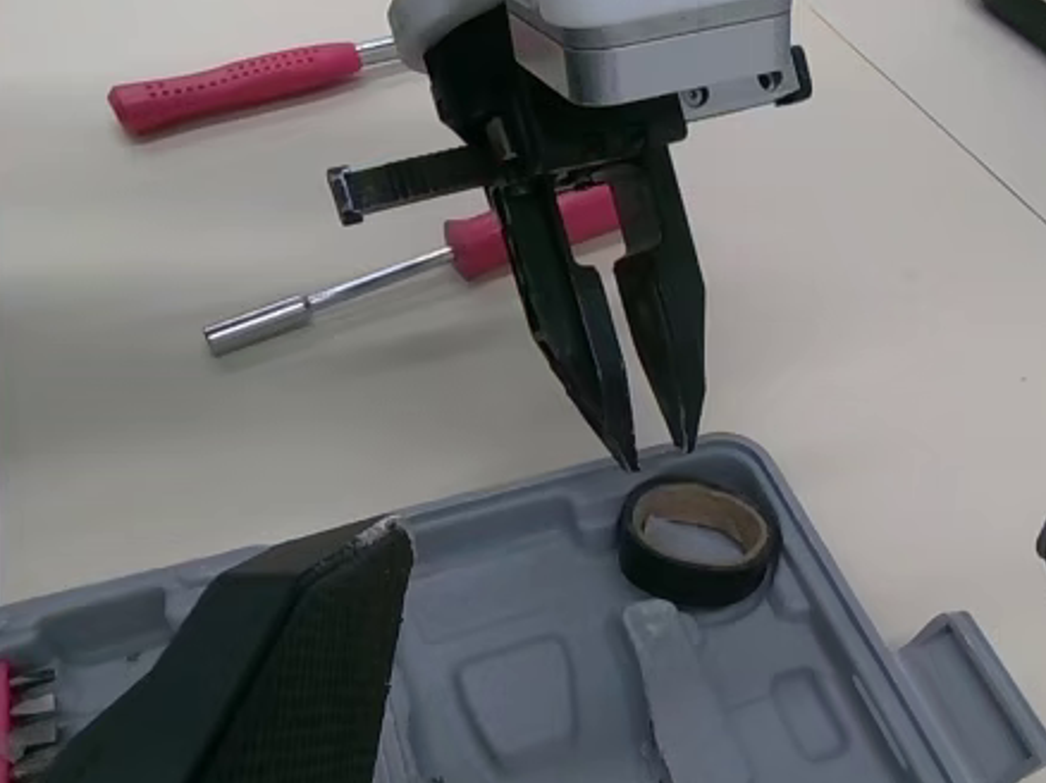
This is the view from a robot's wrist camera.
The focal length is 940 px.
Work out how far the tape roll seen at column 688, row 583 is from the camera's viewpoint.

Approx. 24.2 centimetres

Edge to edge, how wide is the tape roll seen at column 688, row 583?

Approx. 4.1 centimetres

